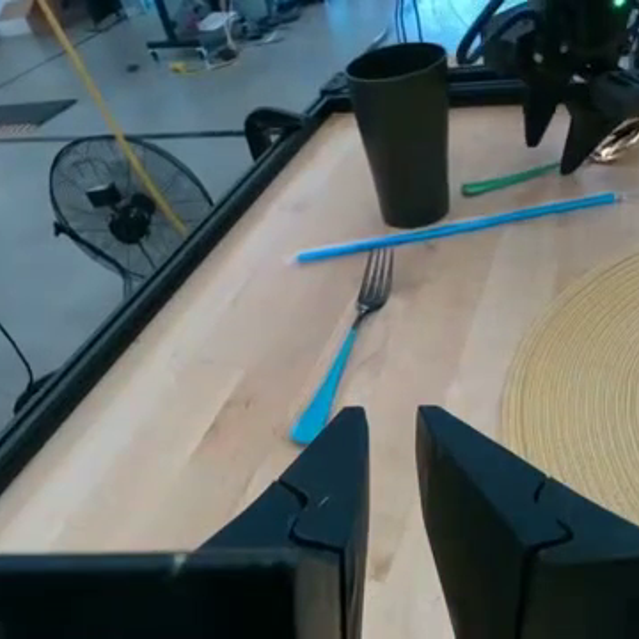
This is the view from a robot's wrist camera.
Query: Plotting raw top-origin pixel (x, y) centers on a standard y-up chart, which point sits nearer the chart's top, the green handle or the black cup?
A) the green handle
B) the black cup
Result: A
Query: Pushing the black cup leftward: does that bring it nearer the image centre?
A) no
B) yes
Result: B
